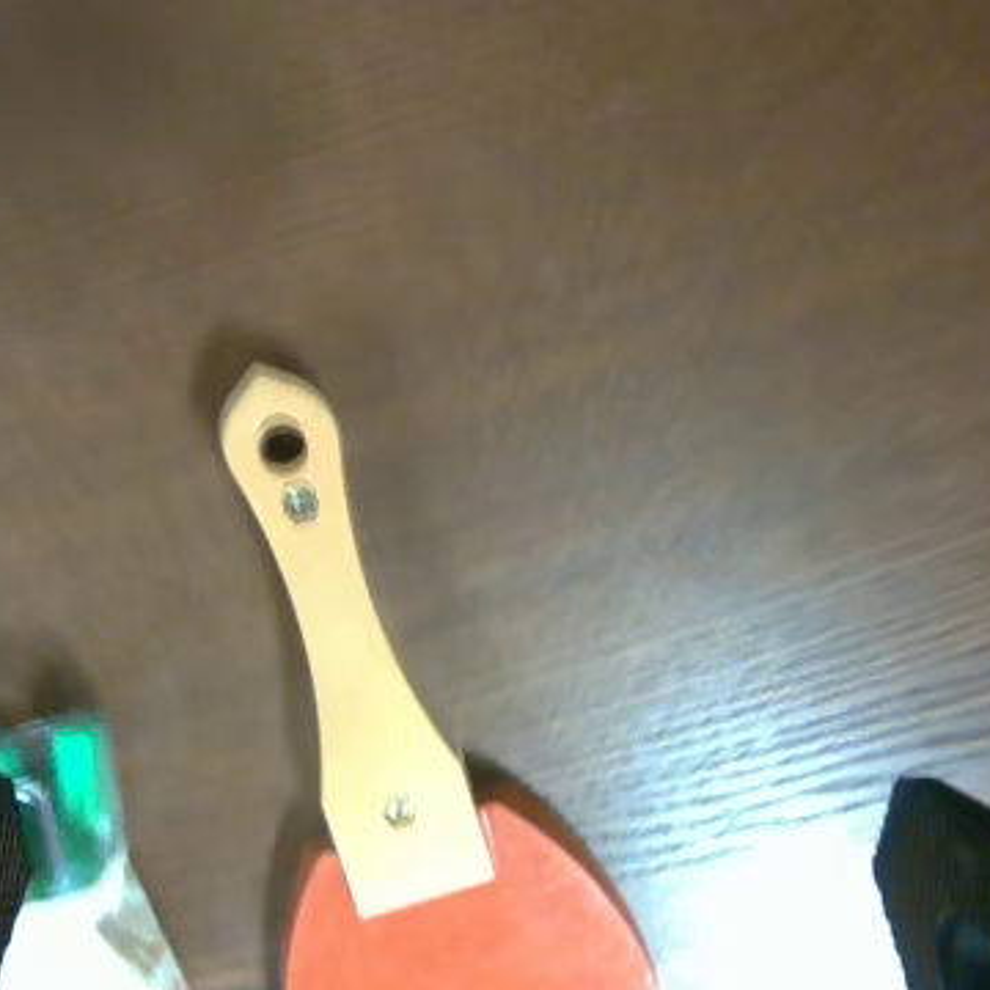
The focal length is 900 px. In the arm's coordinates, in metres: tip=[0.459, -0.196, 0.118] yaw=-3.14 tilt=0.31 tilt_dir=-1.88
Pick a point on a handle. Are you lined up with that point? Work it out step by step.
Handle: pixel (400, 807)
Going straight down, the gripper lands at: (394, 566)
Gap right in the image ≈ 0.001 m
Gap up in the image ≈ -0.062 m
Image right, in the arm's axes = (cos(yaw), sin(yaw)) = (cos(-3.14), sin(-3.14)) = (-1.000, -0.002)
Image up, in the arm's axes = (-sin(yaw), cos(yaw)) = (0.002, -1.000)
Move = gap right * image right + gap up * image up = 0.001 * (-1.000, -0.002) + (-0.062) * (0.002, -1.000) = (-0.001, 0.062) m
Target = tip + move = (0.459, -0.196) + (-0.001, 0.062) = (0.458, -0.134) m
Length of the move = sqrt((-0.001)^2 + 0.062^2) = 0.062 m
Lined up (within 0.02 m)? 0.062 >= 0.02, so no
